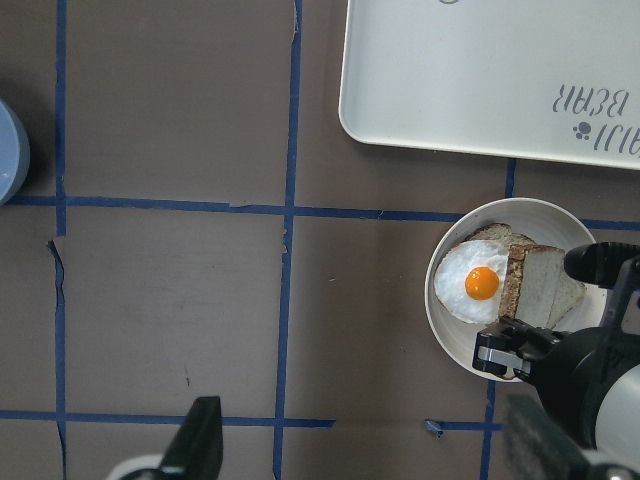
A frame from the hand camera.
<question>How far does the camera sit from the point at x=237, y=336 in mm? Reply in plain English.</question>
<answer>513 millimeters.</answer>
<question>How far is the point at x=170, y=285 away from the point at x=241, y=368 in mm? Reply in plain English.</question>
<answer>About 121 millimeters.</answer>
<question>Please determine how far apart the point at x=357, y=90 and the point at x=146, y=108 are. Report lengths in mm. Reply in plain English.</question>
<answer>My estimate is 223 millimeters.</answer>
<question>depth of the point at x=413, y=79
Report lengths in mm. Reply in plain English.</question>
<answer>Around 494 millimeters.</answer>
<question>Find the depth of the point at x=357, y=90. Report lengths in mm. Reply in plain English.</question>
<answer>It's 492 millimeters away.</answer>
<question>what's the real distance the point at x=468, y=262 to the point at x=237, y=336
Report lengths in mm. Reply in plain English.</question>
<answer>I get 263 millimeters.</answer>
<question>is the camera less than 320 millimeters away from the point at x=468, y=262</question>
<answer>no</answer>
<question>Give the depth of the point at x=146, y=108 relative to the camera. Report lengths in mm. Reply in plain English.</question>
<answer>The point at x=146, y=108 sits about 486 millimeters away.</answer>
